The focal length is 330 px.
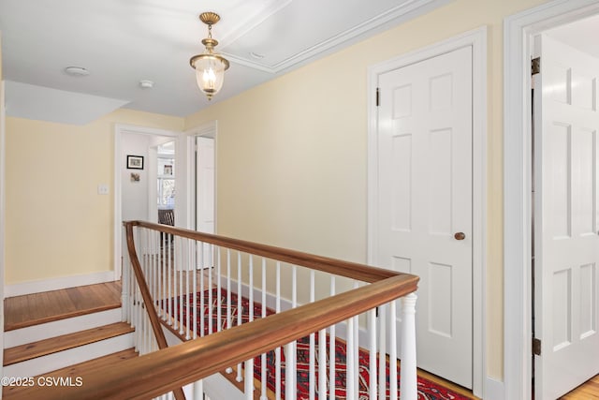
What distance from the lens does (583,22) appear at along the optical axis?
6.08 ft

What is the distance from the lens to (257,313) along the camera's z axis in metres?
3.12

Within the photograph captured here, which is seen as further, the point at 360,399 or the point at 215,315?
the point at 215,315

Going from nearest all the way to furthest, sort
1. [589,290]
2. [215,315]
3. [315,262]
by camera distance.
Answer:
[315,262], [589,290], [215,315]

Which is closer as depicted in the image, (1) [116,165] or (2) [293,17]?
(2) [293,17]

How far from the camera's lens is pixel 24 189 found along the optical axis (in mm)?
3691

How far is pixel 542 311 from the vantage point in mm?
1770

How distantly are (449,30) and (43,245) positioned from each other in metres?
4.55

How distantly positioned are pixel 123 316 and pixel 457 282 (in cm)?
307

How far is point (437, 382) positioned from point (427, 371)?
0.11 metres

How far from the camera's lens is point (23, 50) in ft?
8.61

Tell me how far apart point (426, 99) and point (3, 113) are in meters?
2.92

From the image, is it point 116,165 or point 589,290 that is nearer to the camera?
point 589,290

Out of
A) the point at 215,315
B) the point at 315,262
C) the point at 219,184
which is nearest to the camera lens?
the point at 315,262

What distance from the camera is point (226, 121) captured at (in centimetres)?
405

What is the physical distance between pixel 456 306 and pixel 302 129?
1884 millimetres

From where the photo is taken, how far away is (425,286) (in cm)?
214

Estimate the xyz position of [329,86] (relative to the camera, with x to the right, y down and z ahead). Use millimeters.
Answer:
(254, -947, 2764)

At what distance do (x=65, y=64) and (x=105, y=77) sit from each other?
1.15 feet

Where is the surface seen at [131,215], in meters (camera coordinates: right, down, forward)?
(-3.09, 0.29, 6.07)

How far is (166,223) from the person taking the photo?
8.12 meters

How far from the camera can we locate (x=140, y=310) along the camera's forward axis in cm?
302

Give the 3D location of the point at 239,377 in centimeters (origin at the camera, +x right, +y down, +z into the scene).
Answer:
(-34, 101, 188)
